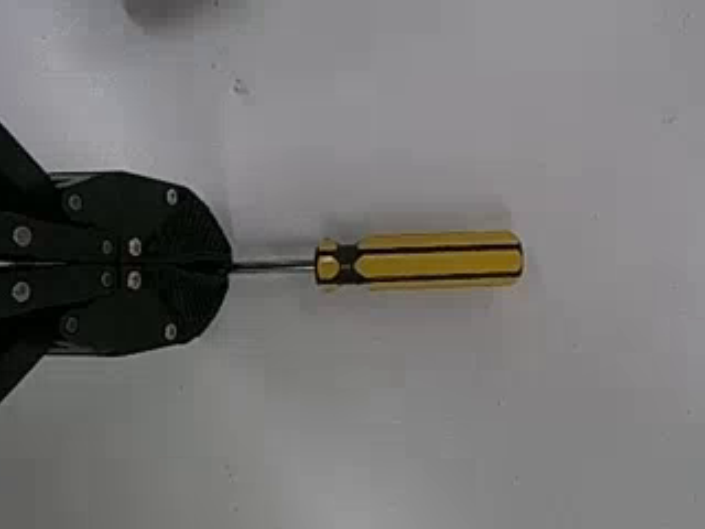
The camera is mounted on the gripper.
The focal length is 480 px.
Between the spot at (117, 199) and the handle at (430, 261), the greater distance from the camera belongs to the handle at (430, 261).
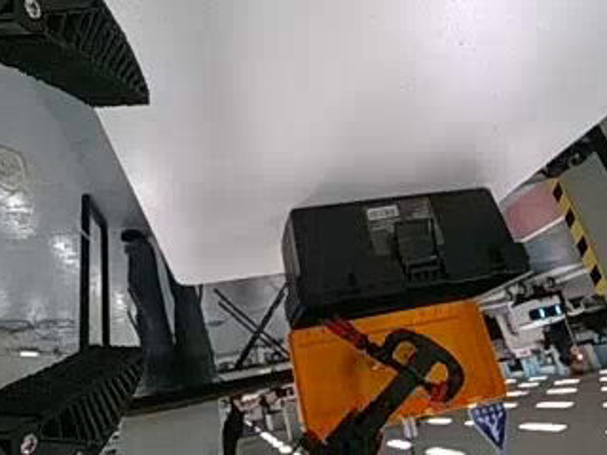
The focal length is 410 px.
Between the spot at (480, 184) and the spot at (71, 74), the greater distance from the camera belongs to the spot at (480, 184).
